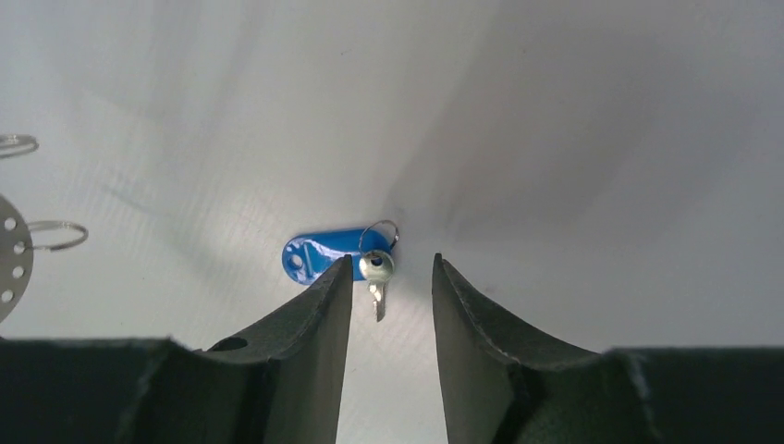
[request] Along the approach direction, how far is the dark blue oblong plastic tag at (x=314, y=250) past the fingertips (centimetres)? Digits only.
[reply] 1.8
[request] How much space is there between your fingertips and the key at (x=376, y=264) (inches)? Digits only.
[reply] 0.7
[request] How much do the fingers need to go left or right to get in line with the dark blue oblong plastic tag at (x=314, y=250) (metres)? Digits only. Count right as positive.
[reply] -0.033
